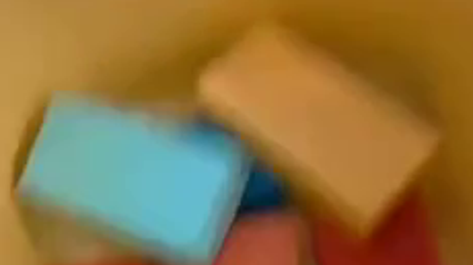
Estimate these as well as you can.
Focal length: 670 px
If a cover slid in from the right edge of the image, would the orange block at (x=334, y=134) be hidden after or before the teal block at (x=140, y=179)?
Answer: before
An arrow in the image starts at the teal block at (x=140, y=179) and ends at the orange block at (x=334, y=134). Ignoring vertical movement, which way does it point, right or left?
Answer: right
Reading the picture upward from its lower edge, which comes last, the orange block at (x=334, y=134) or the teal block at (x=140, y=179)?
Answer: the orange block
